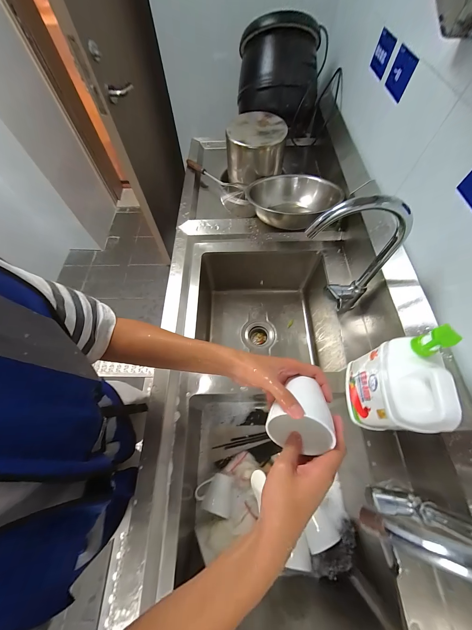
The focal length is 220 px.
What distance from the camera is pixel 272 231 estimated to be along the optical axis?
2.416ft

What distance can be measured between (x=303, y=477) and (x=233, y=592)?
0.12m

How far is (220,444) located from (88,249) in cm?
171.9

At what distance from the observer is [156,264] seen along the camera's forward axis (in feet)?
5.53

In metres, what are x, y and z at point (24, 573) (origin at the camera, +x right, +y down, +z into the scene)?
(-0.186, 0.228, 0.196)

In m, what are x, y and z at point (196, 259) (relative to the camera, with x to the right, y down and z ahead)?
(-0.132, -0.186, 0.748)

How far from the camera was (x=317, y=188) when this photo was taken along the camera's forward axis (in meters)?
0.75

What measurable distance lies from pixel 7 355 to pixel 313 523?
2.566 ft

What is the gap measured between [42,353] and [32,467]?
10.6 centimetres

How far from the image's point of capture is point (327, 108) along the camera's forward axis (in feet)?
2.79

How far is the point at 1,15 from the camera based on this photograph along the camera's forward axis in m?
1.16

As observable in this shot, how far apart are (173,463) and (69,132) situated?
2224 mm

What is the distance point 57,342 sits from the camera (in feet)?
0.80

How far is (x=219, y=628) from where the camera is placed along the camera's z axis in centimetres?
19.2

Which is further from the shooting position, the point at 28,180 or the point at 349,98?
the point at 28,180

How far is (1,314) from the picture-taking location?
197mm

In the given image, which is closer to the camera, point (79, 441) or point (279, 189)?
point (79, 441)

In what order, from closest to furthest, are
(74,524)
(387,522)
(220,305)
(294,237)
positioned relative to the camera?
(387,522) < (74,524) < (294,237) < (220,305)

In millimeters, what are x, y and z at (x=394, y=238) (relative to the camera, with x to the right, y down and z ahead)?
(298, -144, 418)

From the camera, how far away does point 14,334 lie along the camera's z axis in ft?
0.68

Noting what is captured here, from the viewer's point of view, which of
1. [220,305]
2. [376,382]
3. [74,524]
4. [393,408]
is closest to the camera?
[74,524]

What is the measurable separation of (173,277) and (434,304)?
0.66 metres

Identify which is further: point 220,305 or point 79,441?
point 220,305
